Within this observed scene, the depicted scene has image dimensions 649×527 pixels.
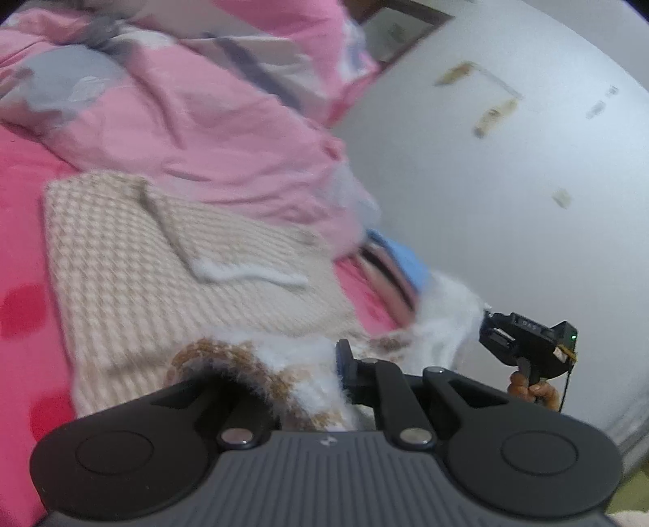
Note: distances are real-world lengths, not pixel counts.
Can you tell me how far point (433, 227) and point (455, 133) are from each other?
596 millimetres

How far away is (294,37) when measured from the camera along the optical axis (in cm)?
41.1

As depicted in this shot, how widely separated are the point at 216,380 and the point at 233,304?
0.691 feet

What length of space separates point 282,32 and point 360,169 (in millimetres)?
1491

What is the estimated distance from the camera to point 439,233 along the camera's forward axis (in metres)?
1.558

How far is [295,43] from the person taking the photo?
0.419m

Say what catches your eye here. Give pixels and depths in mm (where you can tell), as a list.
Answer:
- pink blanket [20,260]
- grey wall [507,183]: 1357 mm
- white hem [446,320]

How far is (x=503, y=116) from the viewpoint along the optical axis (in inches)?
52.93

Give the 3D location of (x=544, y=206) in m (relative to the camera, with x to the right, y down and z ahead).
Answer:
(1.130, -0.370, 1.245)

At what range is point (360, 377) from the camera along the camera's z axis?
0.101m

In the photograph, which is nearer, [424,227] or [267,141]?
[267,141]

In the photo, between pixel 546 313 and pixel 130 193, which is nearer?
pixel 130 193

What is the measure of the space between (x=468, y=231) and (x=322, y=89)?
1.214m

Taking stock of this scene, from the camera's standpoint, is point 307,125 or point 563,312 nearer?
point 307,125

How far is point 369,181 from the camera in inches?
70.84

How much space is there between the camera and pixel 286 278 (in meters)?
0.395

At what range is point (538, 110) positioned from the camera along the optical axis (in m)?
1.220

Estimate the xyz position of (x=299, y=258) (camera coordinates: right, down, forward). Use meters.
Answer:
(-0.042, -0.029, 0.468)
